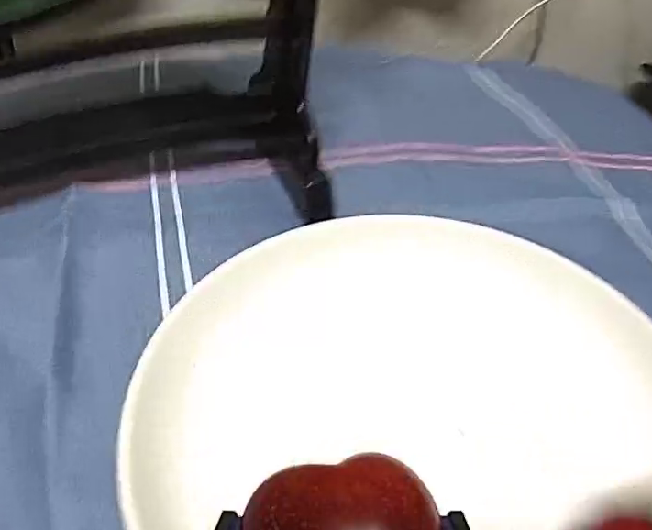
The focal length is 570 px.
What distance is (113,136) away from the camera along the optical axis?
1.090ft

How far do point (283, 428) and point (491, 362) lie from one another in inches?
4.18

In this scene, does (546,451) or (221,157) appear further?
(221,157)

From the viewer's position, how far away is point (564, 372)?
0.257 m

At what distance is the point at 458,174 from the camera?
38.6 cm

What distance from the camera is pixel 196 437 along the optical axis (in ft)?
0.667

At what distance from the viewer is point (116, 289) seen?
280mm

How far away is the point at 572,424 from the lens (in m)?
0.236

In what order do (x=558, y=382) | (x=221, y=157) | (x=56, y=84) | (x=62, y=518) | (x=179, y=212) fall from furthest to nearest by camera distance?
(x=56, y=84), (x=221, y=157), (x=179, y=212), (x=558, y=382), (x=62, y=518)

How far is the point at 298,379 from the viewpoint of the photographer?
9.43 inches

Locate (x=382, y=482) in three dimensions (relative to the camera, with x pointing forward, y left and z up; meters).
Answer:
(0.101, -0.011, -0.041)

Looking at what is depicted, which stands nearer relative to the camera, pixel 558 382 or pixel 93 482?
pixel 93 482

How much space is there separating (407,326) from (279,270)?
6.7 centimetres

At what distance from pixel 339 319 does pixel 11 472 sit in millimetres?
162

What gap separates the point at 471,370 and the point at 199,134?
22.4 centimetres

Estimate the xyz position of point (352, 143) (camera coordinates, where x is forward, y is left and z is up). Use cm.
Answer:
(40.8, -1.9, 9.0)

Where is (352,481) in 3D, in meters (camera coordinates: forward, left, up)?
(0.099, -0.005, -0.040)

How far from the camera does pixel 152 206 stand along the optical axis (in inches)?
13.57

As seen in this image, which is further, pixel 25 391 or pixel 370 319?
pixel 370 319

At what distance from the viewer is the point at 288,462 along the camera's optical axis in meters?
0.209

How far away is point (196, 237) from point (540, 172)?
0.252 metres

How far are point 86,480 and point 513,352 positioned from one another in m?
0.203

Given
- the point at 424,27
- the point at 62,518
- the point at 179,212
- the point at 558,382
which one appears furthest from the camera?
the point at 424,27
